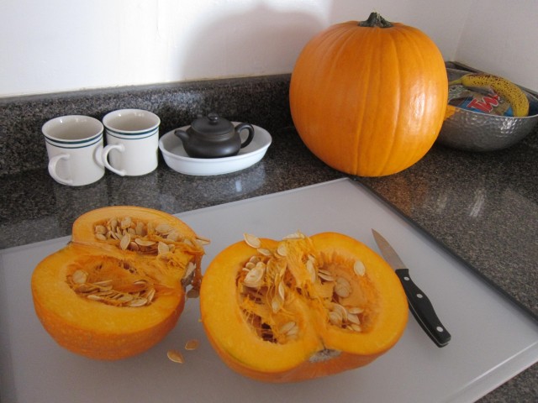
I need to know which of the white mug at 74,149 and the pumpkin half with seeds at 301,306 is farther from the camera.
the white mug

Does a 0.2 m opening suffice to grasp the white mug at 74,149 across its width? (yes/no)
yes

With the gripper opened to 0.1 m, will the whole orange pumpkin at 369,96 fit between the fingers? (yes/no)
no

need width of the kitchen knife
0.020 m

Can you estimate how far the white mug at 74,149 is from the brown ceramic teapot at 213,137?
0.198 m

